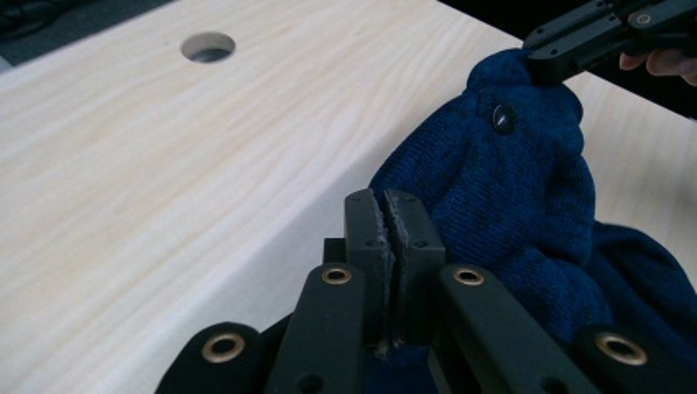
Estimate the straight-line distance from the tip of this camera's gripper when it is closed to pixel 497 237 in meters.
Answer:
0.044

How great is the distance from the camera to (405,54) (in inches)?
14.31

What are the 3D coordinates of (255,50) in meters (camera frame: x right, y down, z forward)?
(-0.090, -0.143, 0.345)

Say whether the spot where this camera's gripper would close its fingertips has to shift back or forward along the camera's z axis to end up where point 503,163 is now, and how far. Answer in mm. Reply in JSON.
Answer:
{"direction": "forward", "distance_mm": 36}

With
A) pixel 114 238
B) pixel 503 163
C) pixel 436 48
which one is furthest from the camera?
pixel 436 48

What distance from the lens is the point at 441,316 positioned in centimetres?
7.4

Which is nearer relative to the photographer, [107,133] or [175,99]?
[107,133]

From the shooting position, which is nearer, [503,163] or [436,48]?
[503,163]

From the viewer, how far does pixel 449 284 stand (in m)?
0.070

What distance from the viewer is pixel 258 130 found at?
28.7 centimetres

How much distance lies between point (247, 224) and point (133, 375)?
0.103 meters

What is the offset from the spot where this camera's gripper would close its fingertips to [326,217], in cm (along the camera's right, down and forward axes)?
(-2.5, 0.7, 13.5)

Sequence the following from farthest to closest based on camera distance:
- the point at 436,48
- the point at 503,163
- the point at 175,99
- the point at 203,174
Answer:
1. the point at 436,48
2. the point at 175,99
3. the point at 203,174
4. the point at 503,163

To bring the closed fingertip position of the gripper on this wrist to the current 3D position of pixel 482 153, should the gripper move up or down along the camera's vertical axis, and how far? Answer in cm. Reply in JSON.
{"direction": "up", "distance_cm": 2.6}

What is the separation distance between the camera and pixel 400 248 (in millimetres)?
83

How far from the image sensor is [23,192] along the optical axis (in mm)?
236

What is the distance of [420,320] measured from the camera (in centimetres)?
8.4

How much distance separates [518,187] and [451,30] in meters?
0.314

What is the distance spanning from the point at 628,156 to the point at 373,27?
27.6 cm

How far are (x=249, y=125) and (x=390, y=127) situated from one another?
0.385ft

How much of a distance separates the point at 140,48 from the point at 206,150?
0.147m

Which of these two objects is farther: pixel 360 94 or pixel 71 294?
pixel 360 94

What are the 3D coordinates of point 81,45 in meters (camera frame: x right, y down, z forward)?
(-0.245, -0.139, 0.324)

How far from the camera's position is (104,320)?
19.8cm

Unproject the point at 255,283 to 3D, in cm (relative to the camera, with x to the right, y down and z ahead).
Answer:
(-5.7, 5.3, 21.8)

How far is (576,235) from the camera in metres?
0.151

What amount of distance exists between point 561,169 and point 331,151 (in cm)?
16.6
